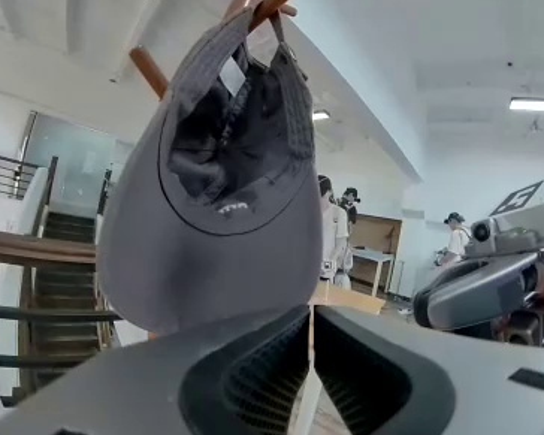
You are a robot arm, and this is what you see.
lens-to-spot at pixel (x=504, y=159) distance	2.29 m.
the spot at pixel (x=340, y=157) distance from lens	4.46 m.
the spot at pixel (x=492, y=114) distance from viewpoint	2.18 m.
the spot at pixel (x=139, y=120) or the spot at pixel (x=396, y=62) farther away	The spot at pixel (x=139, y=120).
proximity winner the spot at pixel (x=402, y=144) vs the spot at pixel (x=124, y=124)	The spot at pixel (x=402, y=144).
